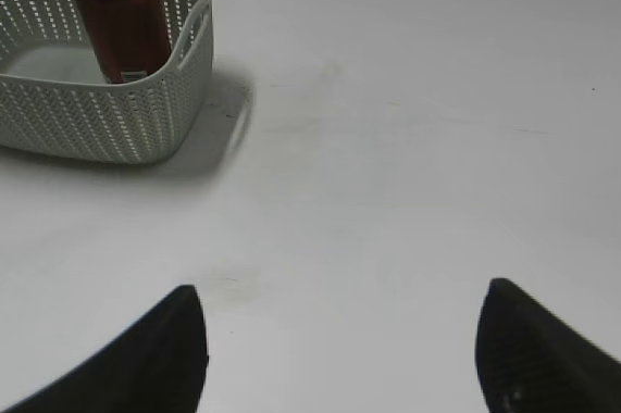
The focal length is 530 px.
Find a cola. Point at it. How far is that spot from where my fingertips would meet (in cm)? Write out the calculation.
Where the fingertips would meet: at (345, 328), depth ~ 12.1 cm
Cola: at (126, 24), depth ~ 35.6 cm
Forward = object depth - fingertip depth = 35.6 - 12.1 = 23.5 cm
Right of the fingertips ~ -14.7 cm
Down from the fingertips ~ -15.2 cm
Total distance = sqrt(forward**2 + right**2 + down**2) = sqrt(23.5**2 + (-14.7)**2 + (-15.2)**2) = 31.6 cm
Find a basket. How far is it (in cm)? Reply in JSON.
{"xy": [120, 122], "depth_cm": 35.4}
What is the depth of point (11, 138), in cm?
37.6
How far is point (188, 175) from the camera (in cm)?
40.6
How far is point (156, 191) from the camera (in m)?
0.396
